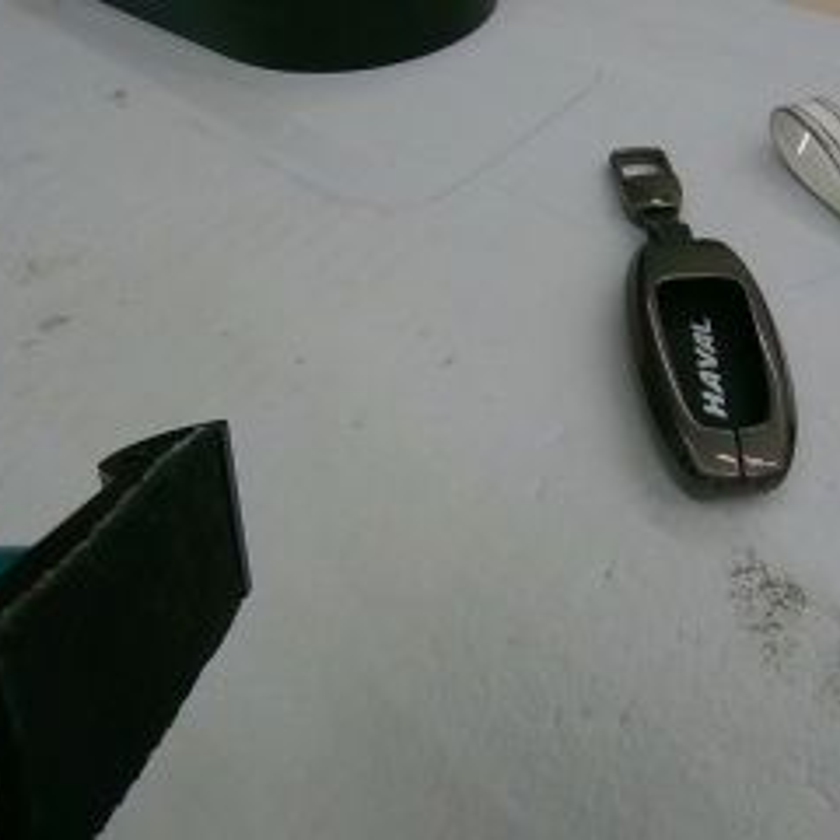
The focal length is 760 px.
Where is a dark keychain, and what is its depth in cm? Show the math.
Position in the image: (708, 355)
Edge pixels: (632, 337), (760, 300)
Size in the image = √((760 - 632)² + (337 - 300)²) = 133 px
True size ≈ 3.6 cm
Distance from the camera = focal length · true size / size in the image = 760 · 3.6 / 133 = 20.6 cm
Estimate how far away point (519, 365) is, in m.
0.221
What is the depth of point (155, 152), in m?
0.299
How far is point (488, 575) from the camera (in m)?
0.179
